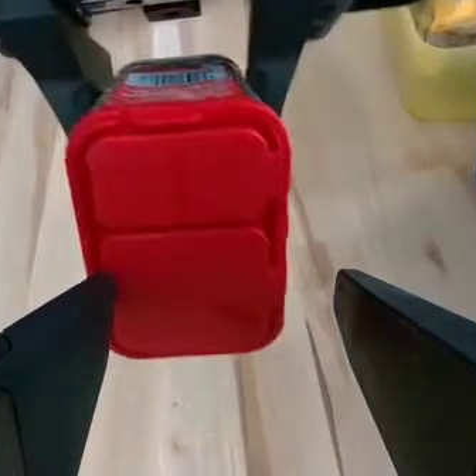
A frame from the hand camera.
Q1. Relative to the hand, does the red seasoning can at (180, 150) fall on the left or right?
A1. left

Q2. Estimate the vertical offset, in the tool frame, from the end-effector axis to the red seasoning can at (180, 150). A rough figure will do.
A2. up 3cm

